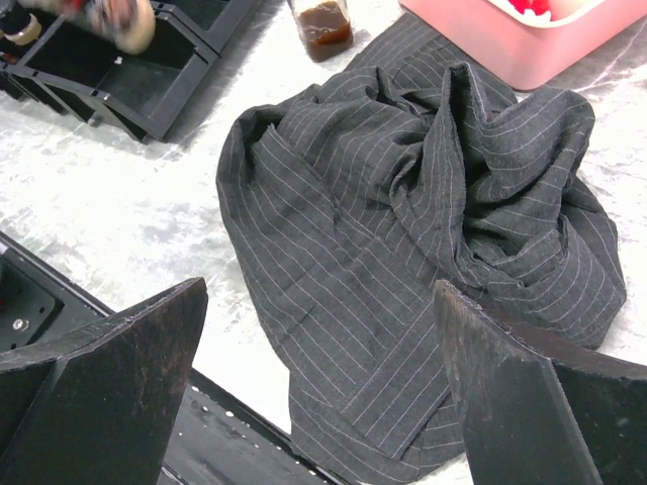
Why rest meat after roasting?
Resting lets the juices settle, so less runs out when the meat is cut.
the depth at the spot at pixel (x=77, y=335)? Use cm.
9.1 cm.
For this photo, is the spot at pixel (x=383, y=262) or the spot at pixel (x=483, y=192) closer to the camera?
The spot at pixel (x=483, y=192).
depth from camera for the striped cloth at (x=404, y=202)
Use cm.
30.3 cm.
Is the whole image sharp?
No, the cloth is fairly sharp, but the object at the top left is blurred.
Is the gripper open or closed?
Open
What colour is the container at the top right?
Pink
